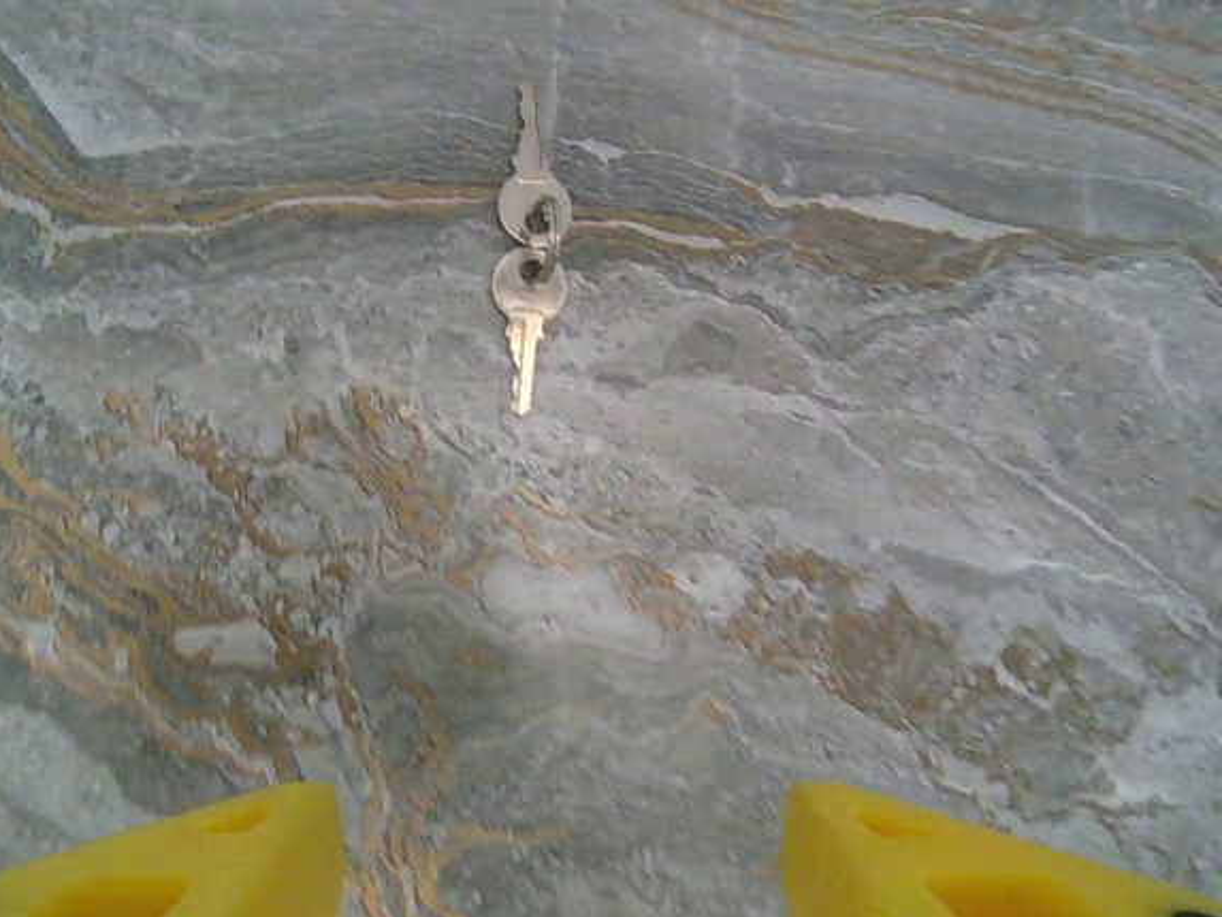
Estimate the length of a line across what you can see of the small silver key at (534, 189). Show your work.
Real size: about 3.0 cm
Opposite edges: (534, 90), (534, 246)
Size in pixels = 246 - 90 = 156 px
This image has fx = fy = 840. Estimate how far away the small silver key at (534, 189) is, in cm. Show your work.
Distance from the camera = focal length * real size / size in pixels = 840 * 3.0 / 156 = 16.2 cm
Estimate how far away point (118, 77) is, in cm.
13.5
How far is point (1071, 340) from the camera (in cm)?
20.0
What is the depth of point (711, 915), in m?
0.177
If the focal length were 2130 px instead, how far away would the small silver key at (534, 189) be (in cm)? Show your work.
Distance from the camera = focal length * real size / size in pixels = 2130 * 3.0 / 156 = 41.0 cm
